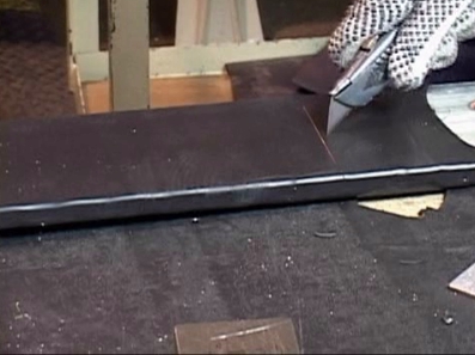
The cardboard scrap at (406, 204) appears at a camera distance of 5.4 feet.
